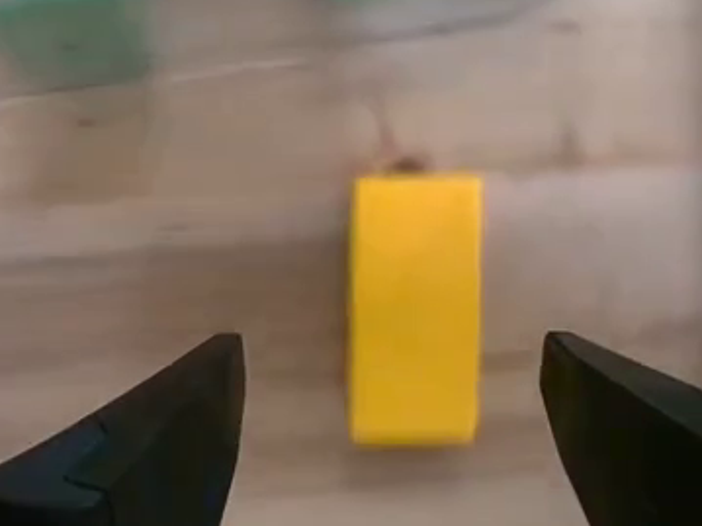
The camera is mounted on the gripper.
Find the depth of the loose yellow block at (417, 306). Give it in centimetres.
14.4 centimetres
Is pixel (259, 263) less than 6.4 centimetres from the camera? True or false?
false
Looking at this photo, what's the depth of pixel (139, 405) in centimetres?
7.7 centimetres
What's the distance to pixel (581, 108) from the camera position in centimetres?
15.9 centimetres
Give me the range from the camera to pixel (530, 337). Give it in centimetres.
16.2 centimetres
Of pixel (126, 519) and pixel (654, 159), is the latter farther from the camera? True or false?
true
